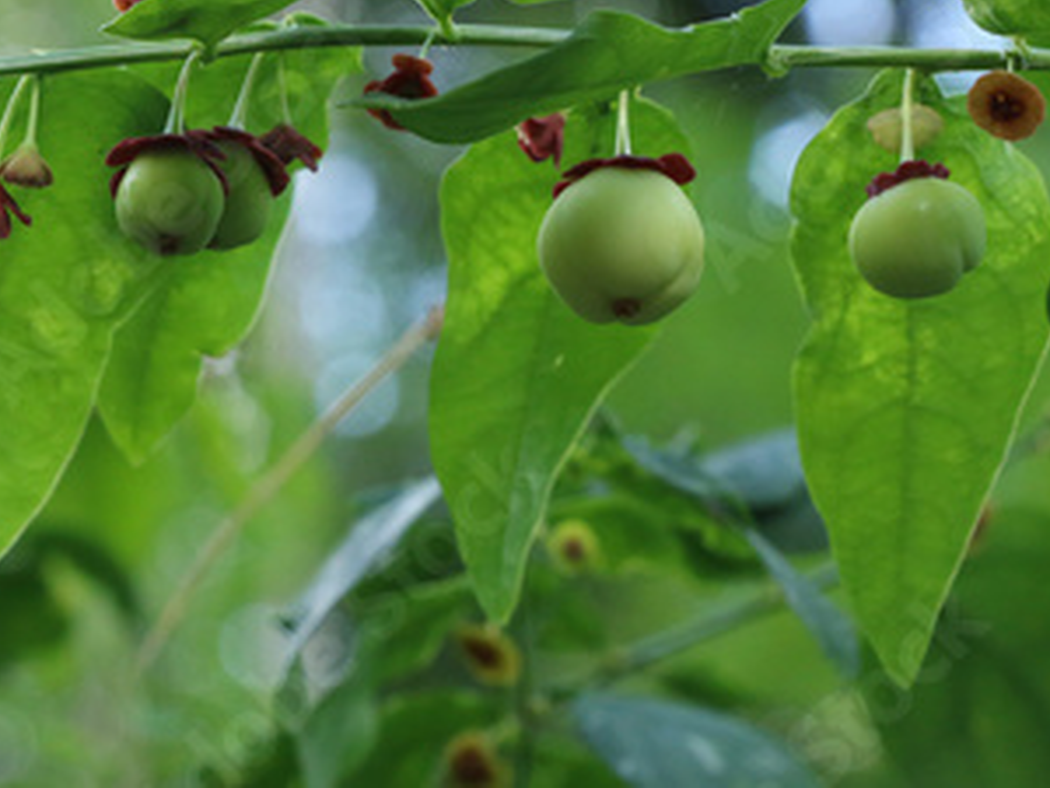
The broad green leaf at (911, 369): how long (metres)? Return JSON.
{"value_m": 0.054}

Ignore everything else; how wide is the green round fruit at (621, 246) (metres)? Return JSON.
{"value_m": 0.014}

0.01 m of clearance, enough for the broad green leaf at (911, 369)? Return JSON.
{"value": false}

